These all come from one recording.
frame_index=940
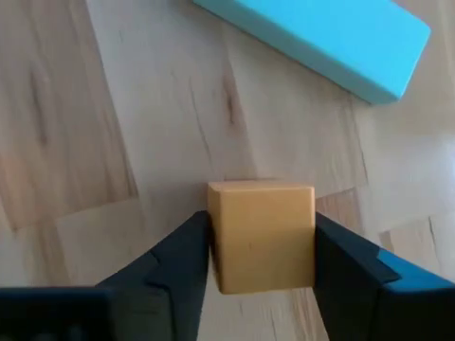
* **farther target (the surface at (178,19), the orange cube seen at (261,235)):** the surface at (178,19)
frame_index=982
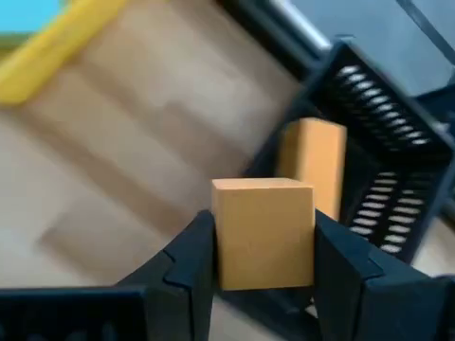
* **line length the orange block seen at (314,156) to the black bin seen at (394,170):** 7.8 centimeters
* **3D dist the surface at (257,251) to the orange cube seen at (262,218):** 1.0 centimeters
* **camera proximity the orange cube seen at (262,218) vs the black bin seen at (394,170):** the orange cube
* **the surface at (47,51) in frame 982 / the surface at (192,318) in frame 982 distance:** 13.1 centimeters
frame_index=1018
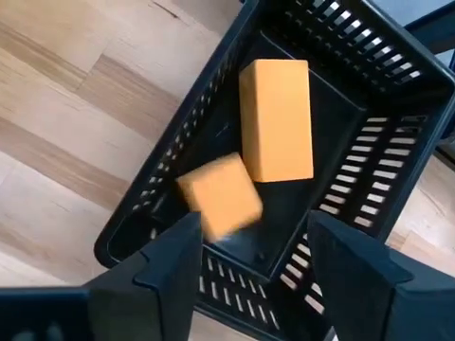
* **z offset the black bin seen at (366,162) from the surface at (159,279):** 11.4 centimeters
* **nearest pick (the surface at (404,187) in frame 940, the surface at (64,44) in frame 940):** the surface at (64,44) in frame 940
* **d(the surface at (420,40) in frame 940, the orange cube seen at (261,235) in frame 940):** 8.9 centimeters
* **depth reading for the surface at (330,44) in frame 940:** 10.2 centimeters
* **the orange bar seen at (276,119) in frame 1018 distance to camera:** 15.3 centimeters
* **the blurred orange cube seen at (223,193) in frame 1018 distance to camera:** 15.2 centimeters
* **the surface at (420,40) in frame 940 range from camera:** 10.7 centimeters
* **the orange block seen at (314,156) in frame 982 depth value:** 18.4 centimeters
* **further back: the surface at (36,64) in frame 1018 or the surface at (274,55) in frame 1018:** the surface at (274,55) in frame 1018
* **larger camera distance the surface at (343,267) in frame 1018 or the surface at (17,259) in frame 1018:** the surface at (17,259) in frame 1018
